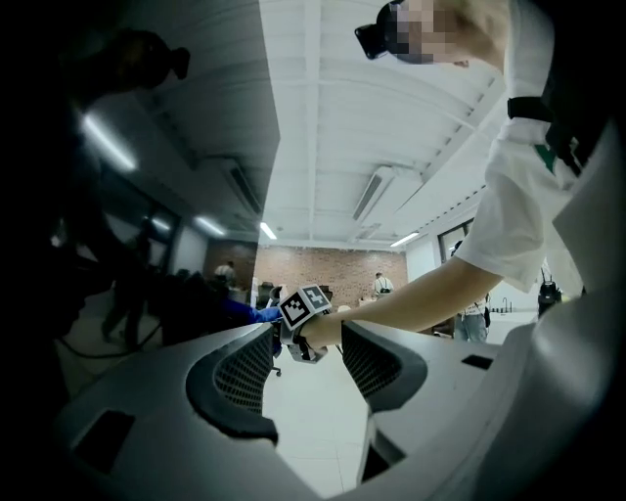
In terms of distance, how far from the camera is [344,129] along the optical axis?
1.475 meters

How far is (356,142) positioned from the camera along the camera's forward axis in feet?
5.375

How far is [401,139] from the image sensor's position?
1456mm

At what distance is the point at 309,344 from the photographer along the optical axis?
295 millimetres

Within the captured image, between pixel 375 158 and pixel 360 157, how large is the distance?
8.39 inches

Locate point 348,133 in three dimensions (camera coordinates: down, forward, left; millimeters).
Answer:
(-1419, 1521, -432)

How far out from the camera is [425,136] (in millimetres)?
1309

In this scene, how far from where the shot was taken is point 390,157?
1768 millimetres

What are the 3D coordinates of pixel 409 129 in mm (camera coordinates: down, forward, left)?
(-1429, 1294, -1143)

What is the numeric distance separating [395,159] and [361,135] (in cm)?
66.8

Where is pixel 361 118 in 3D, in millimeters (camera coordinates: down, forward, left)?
(-1465, 1302, -538)

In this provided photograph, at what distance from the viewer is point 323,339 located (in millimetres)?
275

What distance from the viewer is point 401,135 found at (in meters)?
1.403

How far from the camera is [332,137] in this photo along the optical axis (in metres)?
1.607

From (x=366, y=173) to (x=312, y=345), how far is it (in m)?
2.520

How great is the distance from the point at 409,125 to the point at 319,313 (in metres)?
2.145
